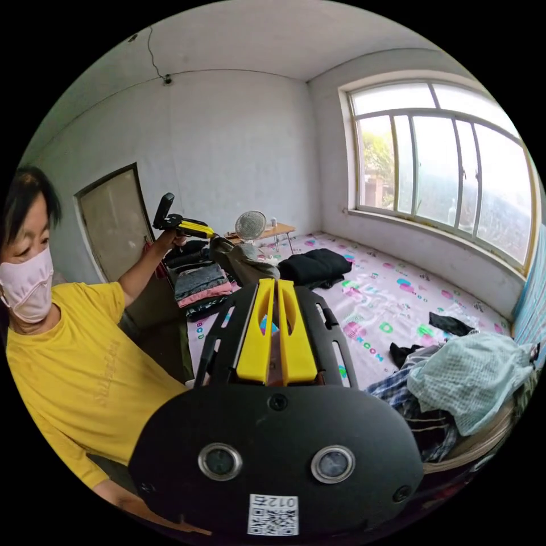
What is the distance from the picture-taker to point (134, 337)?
66.21 inches

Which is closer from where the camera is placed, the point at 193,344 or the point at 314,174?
the point at 193,344

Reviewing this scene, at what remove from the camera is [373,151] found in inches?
52.13

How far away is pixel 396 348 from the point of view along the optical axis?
24.31 inches

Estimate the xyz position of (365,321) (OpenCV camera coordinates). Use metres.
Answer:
(0.558, 0.258, 0.841)

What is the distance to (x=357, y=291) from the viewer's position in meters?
1.085

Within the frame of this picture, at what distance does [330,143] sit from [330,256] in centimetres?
161.1

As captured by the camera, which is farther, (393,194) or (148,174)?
(393,194)

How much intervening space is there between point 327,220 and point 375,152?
1204mm

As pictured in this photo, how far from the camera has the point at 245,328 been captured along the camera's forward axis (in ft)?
0.254

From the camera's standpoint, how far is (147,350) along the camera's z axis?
156.3 cm

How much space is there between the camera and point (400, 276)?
115.7 centimetres

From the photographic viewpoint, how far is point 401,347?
616 millimetres

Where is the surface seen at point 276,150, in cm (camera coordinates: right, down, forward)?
(5.1, -155.8, 159.4)

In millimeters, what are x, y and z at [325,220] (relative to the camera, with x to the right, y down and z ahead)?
(831, -885, 2309)

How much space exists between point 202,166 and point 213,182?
8.63 inches

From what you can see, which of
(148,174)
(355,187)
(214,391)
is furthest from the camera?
(355,187)

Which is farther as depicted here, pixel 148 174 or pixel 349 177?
pixel 349 177

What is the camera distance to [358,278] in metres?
1.218

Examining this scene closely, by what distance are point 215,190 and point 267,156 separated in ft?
2.459

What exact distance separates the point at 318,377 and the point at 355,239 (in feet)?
7.372

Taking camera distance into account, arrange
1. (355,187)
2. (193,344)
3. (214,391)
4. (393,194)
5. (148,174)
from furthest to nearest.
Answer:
1. (355,187)
2. (393,194)
3. (148,174)
4. (193,344)
5. (214,391)

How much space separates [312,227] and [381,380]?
7.318 feet
